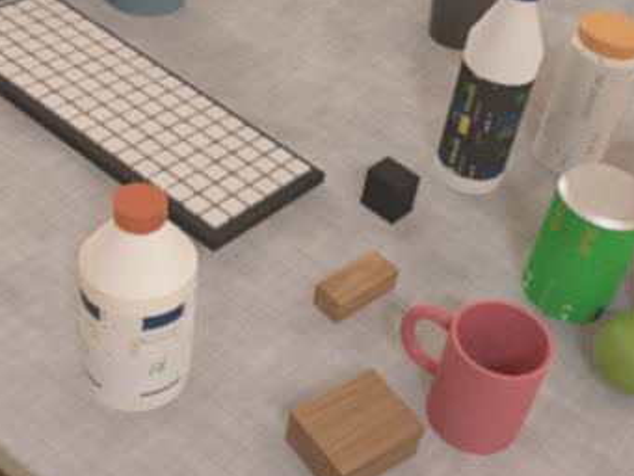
Find the depth of the bottle located at column 136, row 304. Answer in a sentence.
Seen from the camera, the bottle located at column 136, row 304 lies at a depth of 57.1 centimeters.

What depth does the camera see pixel column 562, row 279 at? Answer in a sentence.
The depth at pixel column 562, row 279 is 71.8 centimeters.

Depth to the block located at column 356, row 287, please. Answer in a sentence.
The block located at column 356, row 287 is at a depth of 71.7 centimeters.

depth from camera for pixel column 510, row 52
Answer in a sentence.
The depth at pixel column 510, row 52 is 75.5 centimeters.

Let me know the depth of pixel column 170, row 372. Answer in a sentence.
The image puts pixel column 170, row 372 at a depth of 62.8 centimeters.

